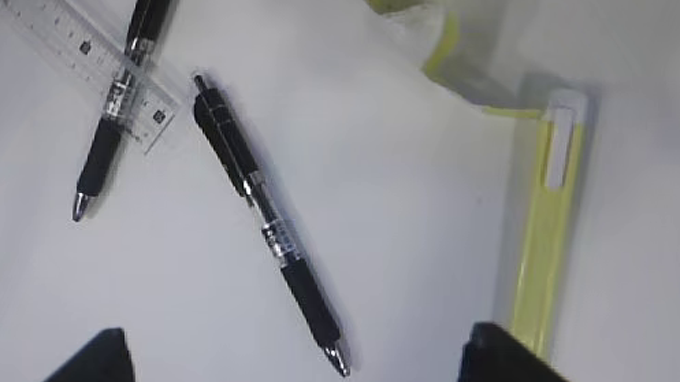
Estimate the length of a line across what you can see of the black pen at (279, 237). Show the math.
True size ≈ 14.1 cm
Opposite edges: (196, 83), (347, 361)
Size in pixels = √((347 − 196)² + (361 − 83)²) = 316 px
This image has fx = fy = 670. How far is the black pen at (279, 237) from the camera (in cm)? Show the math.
Depth = focal length × true size ÷ size in pixels = 670 × 14.1 ÷ 316 = 29.9 cm
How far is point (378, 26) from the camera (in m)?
0.280
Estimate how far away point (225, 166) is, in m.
0.300
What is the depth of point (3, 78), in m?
0.346
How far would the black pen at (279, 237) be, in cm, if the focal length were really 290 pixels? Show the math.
Depth = focal length × true size ÷ size in pixels = 290 × 14.1 ÷ 316 = 12.9 cm
